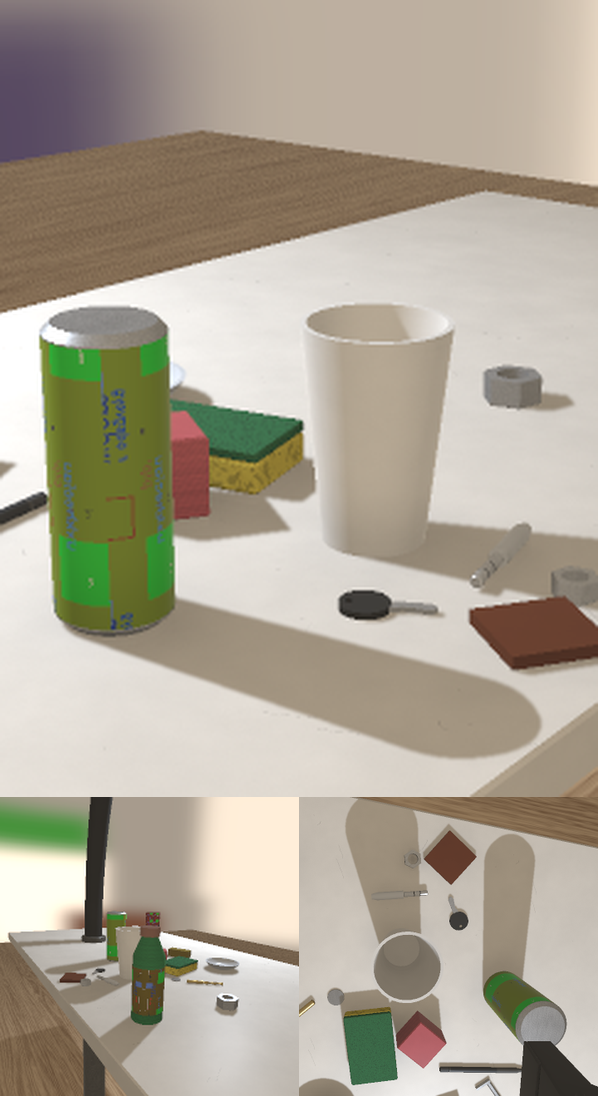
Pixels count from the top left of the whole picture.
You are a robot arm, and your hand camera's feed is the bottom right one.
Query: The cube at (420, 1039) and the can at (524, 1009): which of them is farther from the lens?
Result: cube
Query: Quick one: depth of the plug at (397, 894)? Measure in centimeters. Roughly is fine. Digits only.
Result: 48
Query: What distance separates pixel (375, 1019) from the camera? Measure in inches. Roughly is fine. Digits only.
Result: 19
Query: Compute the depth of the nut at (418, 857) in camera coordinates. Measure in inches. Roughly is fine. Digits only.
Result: 19
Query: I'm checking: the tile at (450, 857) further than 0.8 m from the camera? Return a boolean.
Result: False
